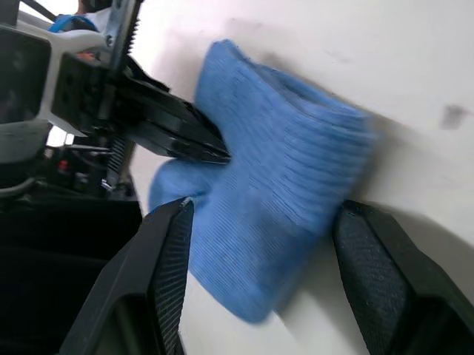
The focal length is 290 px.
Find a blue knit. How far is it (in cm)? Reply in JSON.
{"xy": [298, 143], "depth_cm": 8.7}
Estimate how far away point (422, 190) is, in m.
0.078
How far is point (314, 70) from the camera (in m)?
0.113
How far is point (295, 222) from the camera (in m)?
0.092
